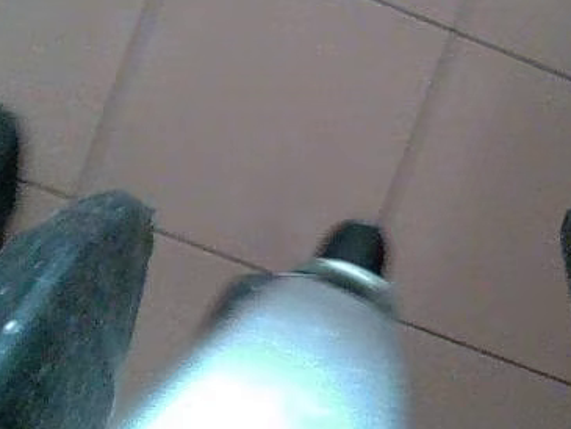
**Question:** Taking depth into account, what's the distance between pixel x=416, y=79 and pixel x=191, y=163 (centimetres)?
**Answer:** 24.3

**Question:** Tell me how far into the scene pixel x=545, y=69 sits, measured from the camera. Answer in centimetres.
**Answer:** 63.4

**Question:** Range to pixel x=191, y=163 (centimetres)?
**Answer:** 64.3

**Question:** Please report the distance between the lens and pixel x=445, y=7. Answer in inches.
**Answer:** 24.8

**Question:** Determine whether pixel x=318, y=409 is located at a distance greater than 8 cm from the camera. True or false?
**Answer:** true

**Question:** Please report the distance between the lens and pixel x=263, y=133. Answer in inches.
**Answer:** 25.2

